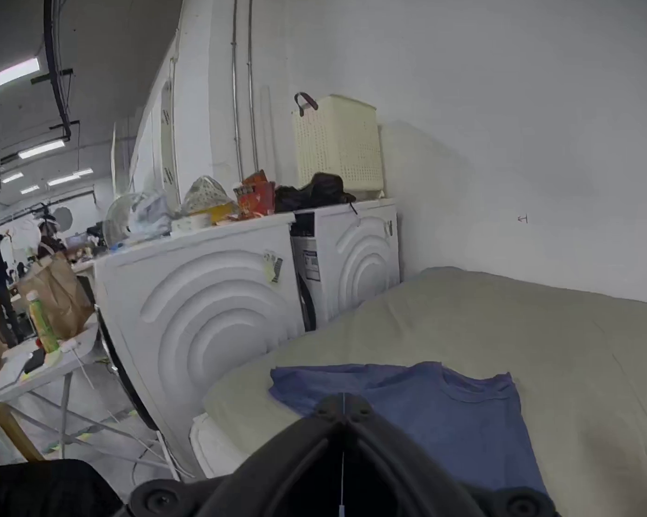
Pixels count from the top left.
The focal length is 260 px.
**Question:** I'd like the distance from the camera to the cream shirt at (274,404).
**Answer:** cream shirt not visible

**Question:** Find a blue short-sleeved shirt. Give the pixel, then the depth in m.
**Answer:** (441,412), 0.371 meters

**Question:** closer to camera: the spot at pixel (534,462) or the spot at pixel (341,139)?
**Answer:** the spot at pixel (534,462)

